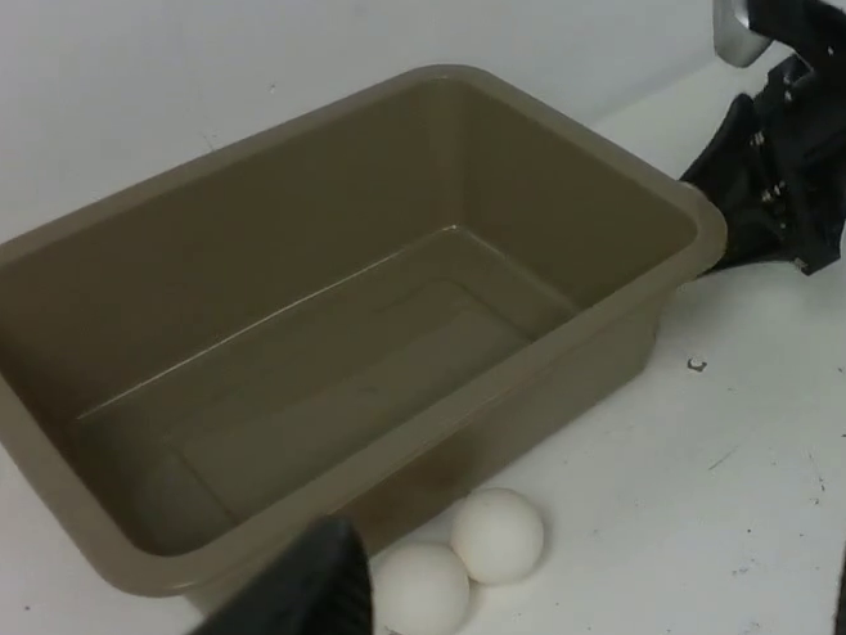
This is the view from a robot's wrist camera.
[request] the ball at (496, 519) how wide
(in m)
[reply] 0.039 metres
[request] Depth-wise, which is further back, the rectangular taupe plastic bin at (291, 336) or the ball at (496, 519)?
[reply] the rectangular taupe plastic bin
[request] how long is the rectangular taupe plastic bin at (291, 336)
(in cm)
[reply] 31.2 centimetres
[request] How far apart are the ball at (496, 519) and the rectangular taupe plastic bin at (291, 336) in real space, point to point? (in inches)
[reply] 7.6 inches
